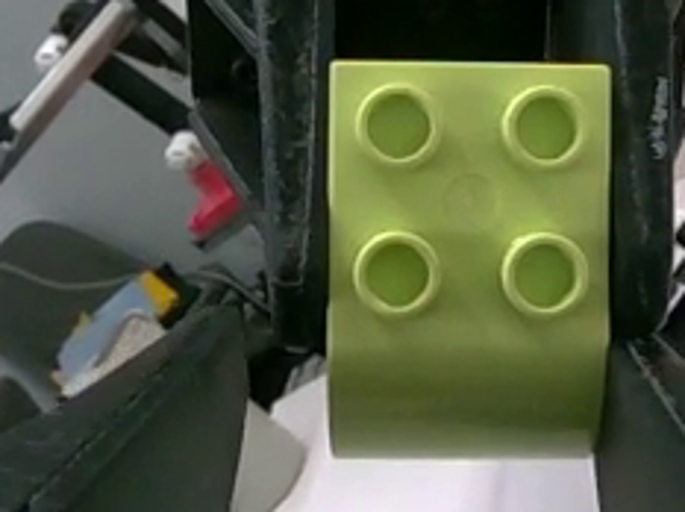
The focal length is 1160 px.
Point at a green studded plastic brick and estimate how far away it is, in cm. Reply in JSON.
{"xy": [468, 166], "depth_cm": 12.6}
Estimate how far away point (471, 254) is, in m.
0.126
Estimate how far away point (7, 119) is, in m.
0.893
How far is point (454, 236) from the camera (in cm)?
12.6
